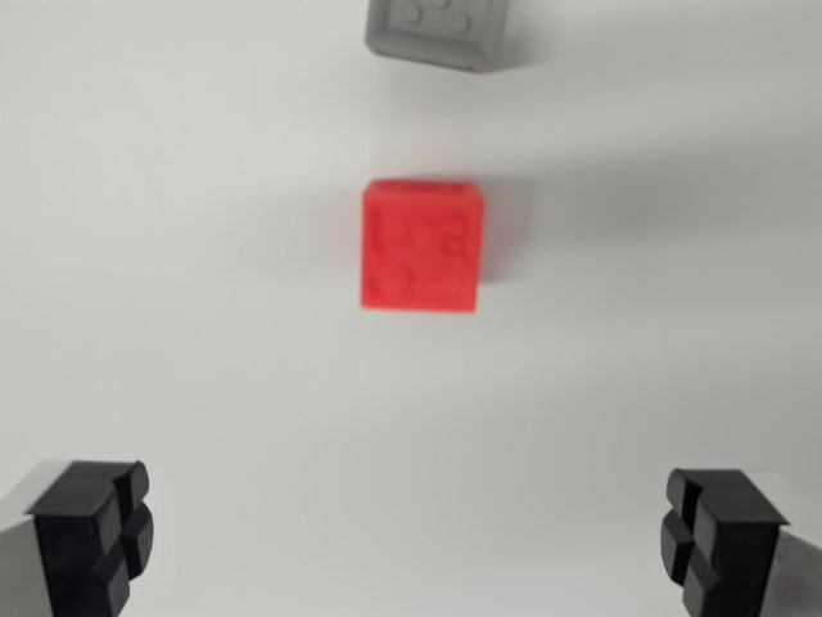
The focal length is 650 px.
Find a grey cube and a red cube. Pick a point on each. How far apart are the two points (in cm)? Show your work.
Grey cube: at (446, 32), depth ≈ 26.7 cm
Red cube: at (420, 225), depth ≈ 29.0 cm
Offset in the image plane ≈ 7.6 cm
Depth offset = 29.0 - 26.7 = 2.3 cm
Total distance = √(offset in the image plane² + depth offset²) = √(7.6² + 2.3²) = 7.9 cm
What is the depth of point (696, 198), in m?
0.338
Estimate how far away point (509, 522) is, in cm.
39.6
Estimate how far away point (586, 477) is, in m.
0.387
